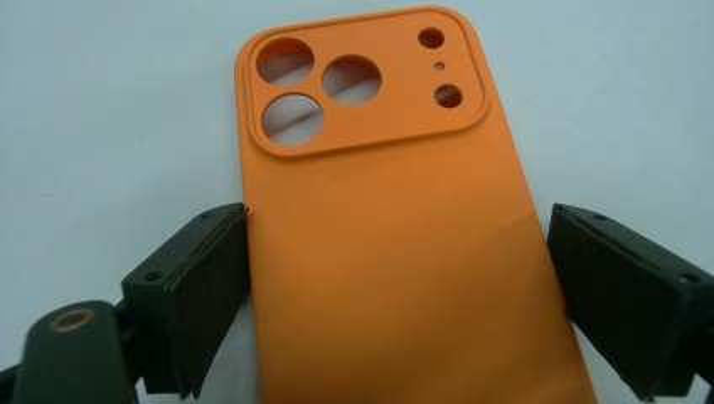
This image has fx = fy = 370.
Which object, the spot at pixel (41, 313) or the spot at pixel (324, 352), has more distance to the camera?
The spot at pixel (41, 313) is the more distant one.
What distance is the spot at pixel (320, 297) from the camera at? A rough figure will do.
It's about 8 cm away.
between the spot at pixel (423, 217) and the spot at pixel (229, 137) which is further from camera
The spot at pixel (229, 137) is the farther one.
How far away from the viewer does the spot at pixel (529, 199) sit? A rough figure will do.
Somewhere near 9 cm.
